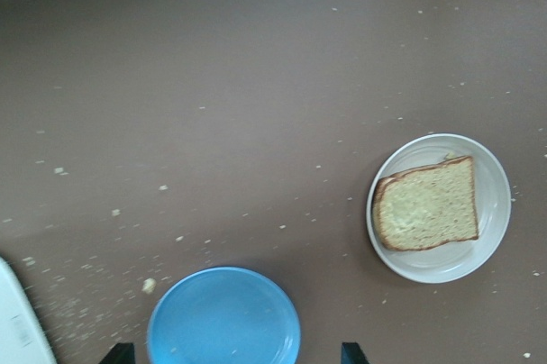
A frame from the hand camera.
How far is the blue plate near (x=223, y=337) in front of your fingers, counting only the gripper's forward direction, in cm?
30.1 cm

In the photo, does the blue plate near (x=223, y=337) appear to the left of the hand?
Yes

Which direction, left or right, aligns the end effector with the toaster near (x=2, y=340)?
Left

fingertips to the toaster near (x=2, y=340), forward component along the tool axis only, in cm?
21.1 cm

